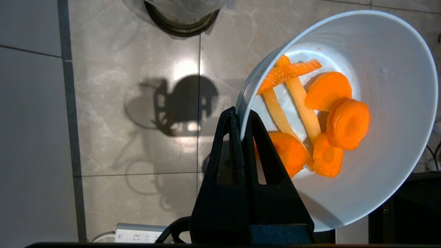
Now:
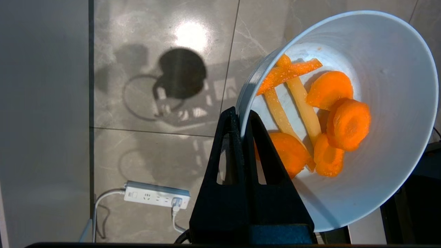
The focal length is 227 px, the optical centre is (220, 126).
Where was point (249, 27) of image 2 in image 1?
[213, 70]
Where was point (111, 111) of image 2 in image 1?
[96, 159]
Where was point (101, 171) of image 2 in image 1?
[92, 216]
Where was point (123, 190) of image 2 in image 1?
[114, 232]
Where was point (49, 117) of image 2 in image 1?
[24, 180]
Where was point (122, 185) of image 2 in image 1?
[113, 227]
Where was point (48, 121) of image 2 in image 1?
[23, 184]
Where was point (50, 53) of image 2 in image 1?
[22, 126]
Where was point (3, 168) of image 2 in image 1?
out of view
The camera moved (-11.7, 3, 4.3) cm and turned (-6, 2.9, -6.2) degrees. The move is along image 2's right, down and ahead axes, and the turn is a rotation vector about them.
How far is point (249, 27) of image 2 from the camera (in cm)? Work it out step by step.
Same point in image 1: (213, 70)
Lens distortion: small
Without the rotation = (213, 70) rotated by (6, -2.9, 6.2) degrees = (209, 43)
Parallax in x = 209 - 249 = -40 px
Pixels from centre = 209 - 220 = -11 px
Depth = (focal length * move right - pixels from centre * move ahead) / parallax = (227 * (-11.7) - (-11) * 4.3) / (-40) = (-2655.9 - (-47.3)) / (-40) = -2608.6 / (-40) = 65.2 cm
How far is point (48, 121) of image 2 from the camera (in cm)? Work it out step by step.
Same point in image 1: (23, 184)
Lens distortion: small
Without the rotation = (23, 184) rotated by (6, -2.9, 6.2) degrees = (1, 139)
Parallax in x = 1 - 48 = -47 px
Pixels from centre = 1 - 220 = -219 px
Depth = (focal length * move right - pixels from centre * move ahead) / parallax = (227 * (-11.7) - (-219) * 4.3) / (-47) = (-2655.9 - (-941.7)) / (-47) = -1714.2 / (-47) = 36.5 cm
